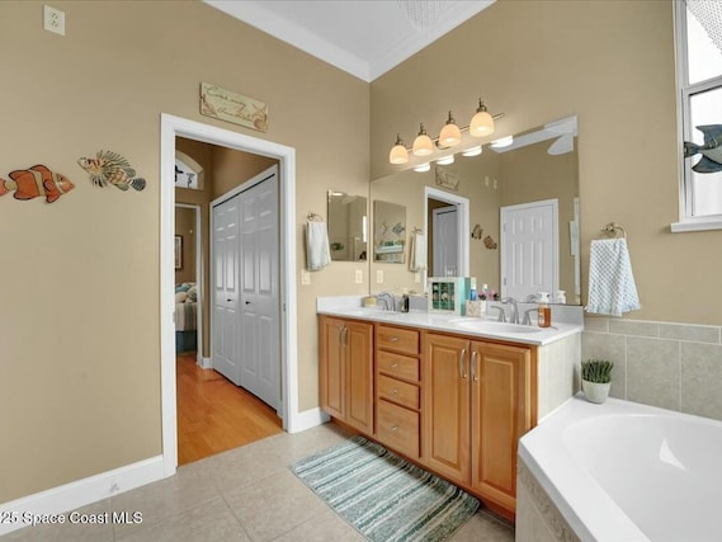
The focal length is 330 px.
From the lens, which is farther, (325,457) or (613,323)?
(325,457)

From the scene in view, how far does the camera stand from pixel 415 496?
1735mm

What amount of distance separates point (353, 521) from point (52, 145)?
2391 mm

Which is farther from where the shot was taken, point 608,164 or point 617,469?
point 608,164

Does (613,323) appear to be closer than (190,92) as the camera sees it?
Yes

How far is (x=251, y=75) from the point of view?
2410 millimetres

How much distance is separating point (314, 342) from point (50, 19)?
2396mm

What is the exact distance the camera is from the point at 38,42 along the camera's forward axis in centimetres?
171

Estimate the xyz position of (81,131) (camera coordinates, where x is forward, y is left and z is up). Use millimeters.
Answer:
(1803, 1465, 735)

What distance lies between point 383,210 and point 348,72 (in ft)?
4.13

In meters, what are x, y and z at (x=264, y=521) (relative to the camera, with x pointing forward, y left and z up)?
(1.62, 0.46, -1.22)

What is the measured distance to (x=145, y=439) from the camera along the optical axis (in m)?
1.96

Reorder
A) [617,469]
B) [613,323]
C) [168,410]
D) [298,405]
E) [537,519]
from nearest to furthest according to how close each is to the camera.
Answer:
[537,519] → [617,469] → [613,323] → [168,410] → [298,405]

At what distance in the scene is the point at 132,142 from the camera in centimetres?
194

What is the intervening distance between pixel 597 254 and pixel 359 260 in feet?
5.89

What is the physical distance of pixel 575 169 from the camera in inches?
68.2

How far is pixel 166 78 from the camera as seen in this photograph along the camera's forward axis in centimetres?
206

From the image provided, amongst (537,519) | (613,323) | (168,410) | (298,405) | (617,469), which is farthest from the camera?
(298,405)

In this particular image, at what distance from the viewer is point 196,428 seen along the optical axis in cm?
263

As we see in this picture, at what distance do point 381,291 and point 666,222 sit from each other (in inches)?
78.4

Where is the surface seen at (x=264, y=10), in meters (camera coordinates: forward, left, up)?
(2.42, 0.69, 1.89)

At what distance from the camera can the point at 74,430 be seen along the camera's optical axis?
1765 millimetres

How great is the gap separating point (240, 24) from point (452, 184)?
6.16 feet
